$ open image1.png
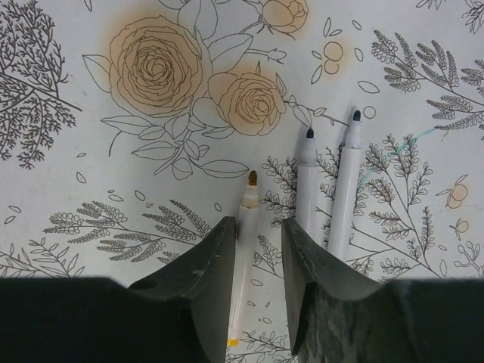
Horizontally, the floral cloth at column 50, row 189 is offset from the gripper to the left.
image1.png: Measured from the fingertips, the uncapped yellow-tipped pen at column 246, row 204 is 1.1 cm away.
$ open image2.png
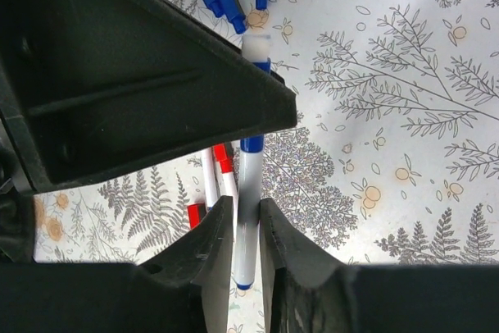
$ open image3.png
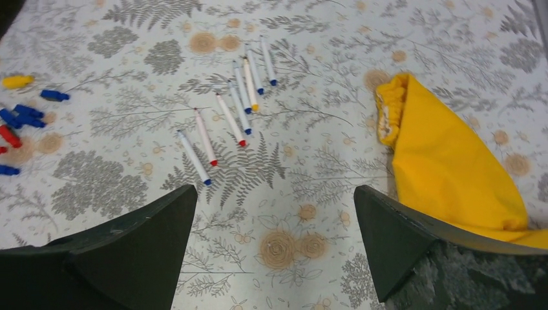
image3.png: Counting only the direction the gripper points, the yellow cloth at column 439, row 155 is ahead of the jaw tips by 12.6 cm.
